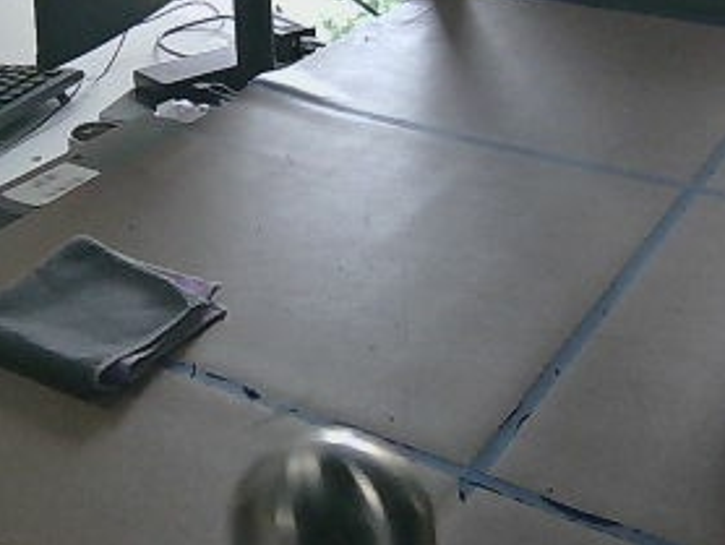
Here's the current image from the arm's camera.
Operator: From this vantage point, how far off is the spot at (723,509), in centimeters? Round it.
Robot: I'd estimate 61 centimeters.
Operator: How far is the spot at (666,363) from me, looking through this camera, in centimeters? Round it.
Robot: Depth: 73 centimeters.
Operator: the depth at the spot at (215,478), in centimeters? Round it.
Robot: It's about 62 centimeters away.
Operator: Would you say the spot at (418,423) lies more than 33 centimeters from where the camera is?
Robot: yes
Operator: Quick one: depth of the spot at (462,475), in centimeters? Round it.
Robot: That's 63 centimeters.
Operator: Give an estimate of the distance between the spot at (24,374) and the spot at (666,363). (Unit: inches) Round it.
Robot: Around 15 inches.
